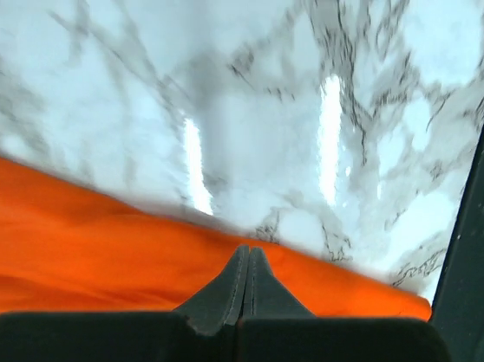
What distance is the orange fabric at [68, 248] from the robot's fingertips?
Around 9.9 cm.

